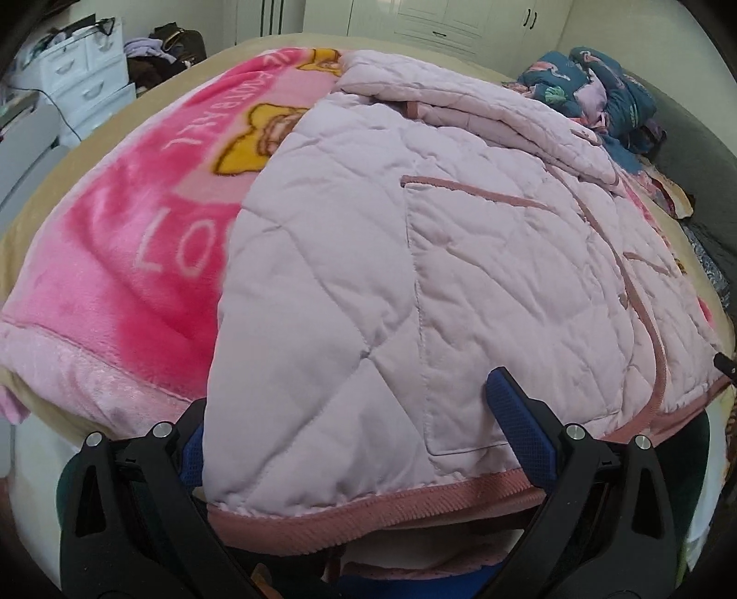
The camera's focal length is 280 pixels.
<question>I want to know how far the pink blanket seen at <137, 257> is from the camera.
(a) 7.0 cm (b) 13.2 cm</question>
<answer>(b)</answer>
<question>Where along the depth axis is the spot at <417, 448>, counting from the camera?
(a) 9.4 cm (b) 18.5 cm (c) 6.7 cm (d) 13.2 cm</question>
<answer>(a)</answer>
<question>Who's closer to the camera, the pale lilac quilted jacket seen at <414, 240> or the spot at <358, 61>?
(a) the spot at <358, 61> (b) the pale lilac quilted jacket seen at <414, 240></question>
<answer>(b)</answer>
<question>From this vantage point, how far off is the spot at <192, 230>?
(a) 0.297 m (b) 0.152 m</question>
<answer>(b)</answer>
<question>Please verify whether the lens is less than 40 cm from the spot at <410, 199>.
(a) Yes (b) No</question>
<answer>(a)</answer>
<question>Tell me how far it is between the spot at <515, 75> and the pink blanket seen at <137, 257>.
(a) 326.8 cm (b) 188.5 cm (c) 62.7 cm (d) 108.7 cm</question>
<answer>(a)</answer>
